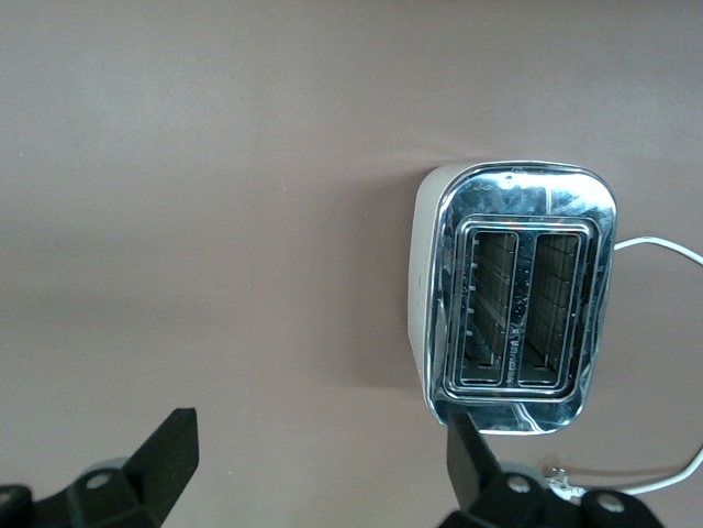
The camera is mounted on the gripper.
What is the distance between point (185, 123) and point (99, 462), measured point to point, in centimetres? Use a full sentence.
A string stretched from point (185, 123) to point (99, 462) would measure 50.4 cm.
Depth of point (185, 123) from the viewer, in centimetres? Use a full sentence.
The range from the camera to point (185, 123) is 50.9 cm.
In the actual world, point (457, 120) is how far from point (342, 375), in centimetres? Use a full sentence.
The distance of point (457, 120) from point (342, 375) is about 35.9 cm.
